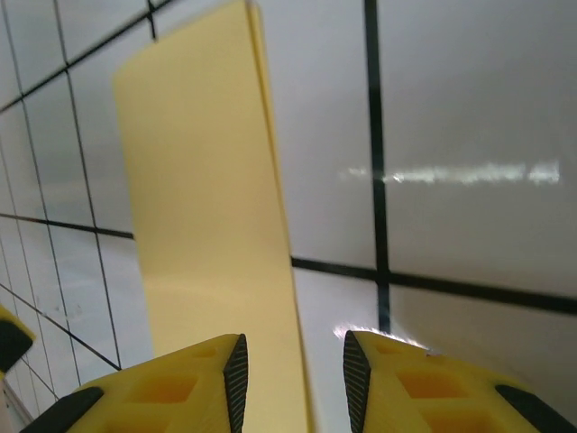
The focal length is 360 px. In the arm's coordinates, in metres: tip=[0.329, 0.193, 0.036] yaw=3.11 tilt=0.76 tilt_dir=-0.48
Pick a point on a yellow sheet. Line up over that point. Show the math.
Yellow sheet: pixel (195, 121)
Spot straight below the gripper: (345, 320)
Error right in the picture ≈ -0.067 m
Error up in the picture ≈ 0.067 m
Picture right, in the arm's axes = (cos(yaw), sin(yaw)) = (cos(3.11), sin(3.11)) = (-1.000, 0.032)
Picture up, in the arm's axes = (-sin(yaw), cos(yaw)) = (-0.032, -1.000)
Move = error right × picture right + error up × picture up = -0.067 × (-1.000, 0.032) + 0.067 × (-0.032, -1.000) = (0.065, -0.069) m
New position = tip + move = (0.329, 0.193) + (0.065, -0.069) = (0.394, 0.124) m
Distance to move = √(0.065² + (-0.069)²) = 0.095 m
Lined up before the move (within 0.02 m)? 0.095 ≥ 0.02, so no
